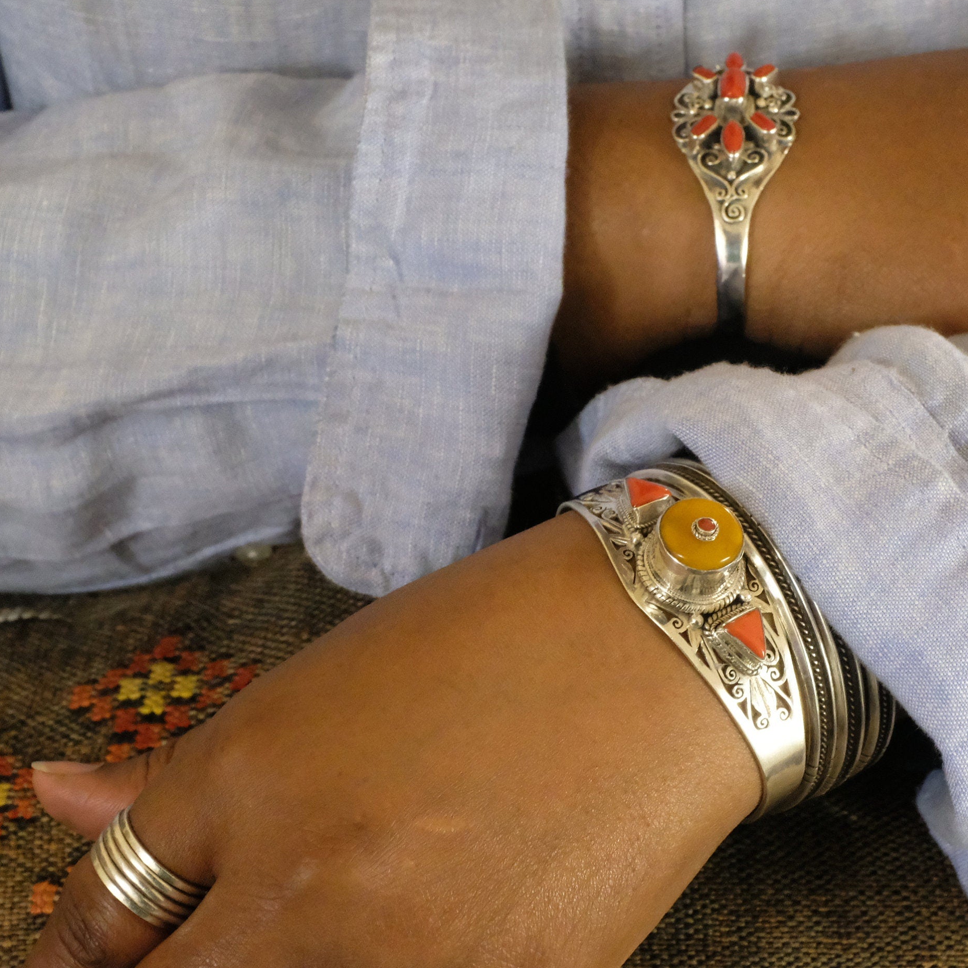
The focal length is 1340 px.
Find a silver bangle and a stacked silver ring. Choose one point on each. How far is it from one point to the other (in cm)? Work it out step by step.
Silver bangle: at (742, 628), depth ≈ 24.1 cm
Stacked silver ring: at (143, 877), depth ≈ 22.9 cm
Difference in the image plane ≈ 11.1 cm
Depth difference = 24.1 - 22.9 = 1.2 cm
Total distance = sqrt(difference in the image plane^2 + depth difference^2) = sqrt(11.1^2 + 1.2^2) = 11.2 cm
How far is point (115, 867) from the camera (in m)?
0.232
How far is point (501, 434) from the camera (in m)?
0.296
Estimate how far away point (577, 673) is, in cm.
23.6
